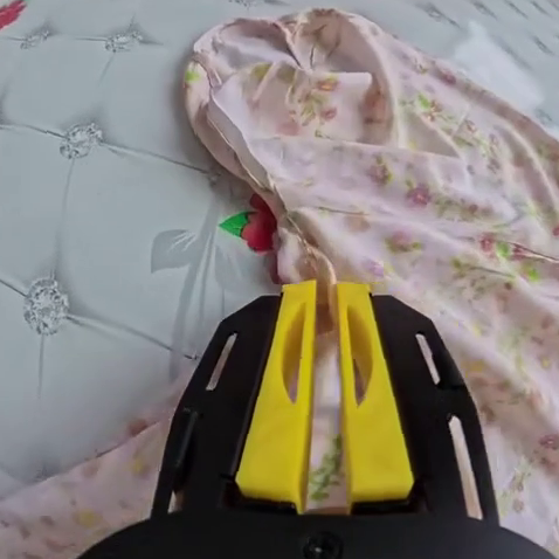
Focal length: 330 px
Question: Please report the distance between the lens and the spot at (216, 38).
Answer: About 23.4 centimetres

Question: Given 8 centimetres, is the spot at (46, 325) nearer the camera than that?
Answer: No

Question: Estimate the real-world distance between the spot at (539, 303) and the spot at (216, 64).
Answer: About 30.1 centimetres

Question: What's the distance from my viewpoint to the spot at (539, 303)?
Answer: About 18.5 centimetres

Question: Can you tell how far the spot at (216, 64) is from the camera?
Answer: About 22.5 centimetres

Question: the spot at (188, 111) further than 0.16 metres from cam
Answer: Yes

